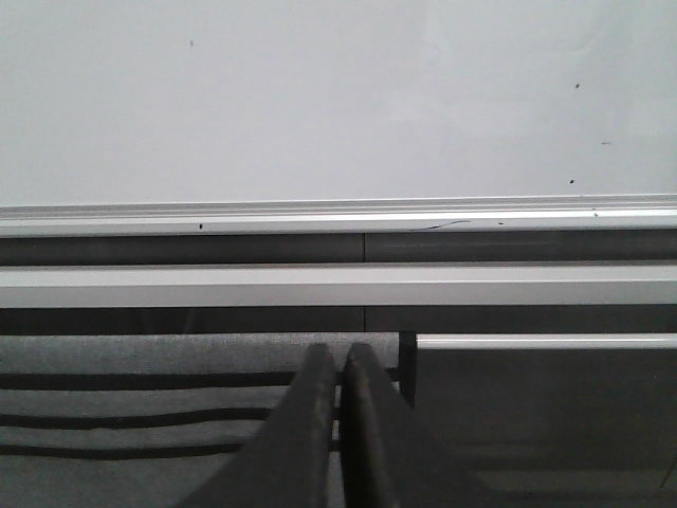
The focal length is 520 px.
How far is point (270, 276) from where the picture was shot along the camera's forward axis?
0.319m

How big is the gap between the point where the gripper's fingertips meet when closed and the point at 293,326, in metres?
0.240

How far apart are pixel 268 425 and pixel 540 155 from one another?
0.230m

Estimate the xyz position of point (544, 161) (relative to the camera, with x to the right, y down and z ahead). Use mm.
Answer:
(105, -36, 269)

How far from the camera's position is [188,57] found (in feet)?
0.800

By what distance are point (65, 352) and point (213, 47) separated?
0.244 metres

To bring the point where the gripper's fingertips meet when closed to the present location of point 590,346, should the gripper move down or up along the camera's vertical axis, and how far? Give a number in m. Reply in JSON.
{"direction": "down", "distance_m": 0.042}

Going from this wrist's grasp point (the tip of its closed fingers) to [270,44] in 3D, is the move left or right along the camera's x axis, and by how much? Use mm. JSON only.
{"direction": "left", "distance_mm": 31}

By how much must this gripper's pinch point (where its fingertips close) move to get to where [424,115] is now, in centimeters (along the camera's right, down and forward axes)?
(4.2, -9.0, 14.0)

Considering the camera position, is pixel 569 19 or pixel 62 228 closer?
pixel 569 19

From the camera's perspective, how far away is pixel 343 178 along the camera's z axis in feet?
0.911

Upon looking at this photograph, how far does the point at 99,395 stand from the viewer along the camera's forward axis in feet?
1.235

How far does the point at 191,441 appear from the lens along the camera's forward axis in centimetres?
40.5

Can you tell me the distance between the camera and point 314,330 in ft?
1.160

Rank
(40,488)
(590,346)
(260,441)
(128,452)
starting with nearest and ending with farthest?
1. (260,441)
2. (590,346)
3. (128,452)
4. (40,488)

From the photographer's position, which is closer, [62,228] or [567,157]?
[567,157]

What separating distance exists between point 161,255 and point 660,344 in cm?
32.4

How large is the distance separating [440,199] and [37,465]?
395 mm

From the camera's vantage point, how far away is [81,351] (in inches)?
14.21

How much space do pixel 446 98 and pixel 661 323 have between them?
0.216 metres

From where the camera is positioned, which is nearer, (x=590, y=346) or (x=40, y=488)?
(x=590, y=346)

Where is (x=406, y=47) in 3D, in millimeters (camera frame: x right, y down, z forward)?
(31, -84, 238)

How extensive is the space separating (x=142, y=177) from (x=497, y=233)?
19.9cm

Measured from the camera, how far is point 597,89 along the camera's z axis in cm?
24.7

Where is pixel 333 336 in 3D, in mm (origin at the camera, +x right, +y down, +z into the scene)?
(-4, 69, 350)

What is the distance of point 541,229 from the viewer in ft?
0.950

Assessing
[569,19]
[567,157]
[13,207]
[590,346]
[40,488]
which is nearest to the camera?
[569,19]
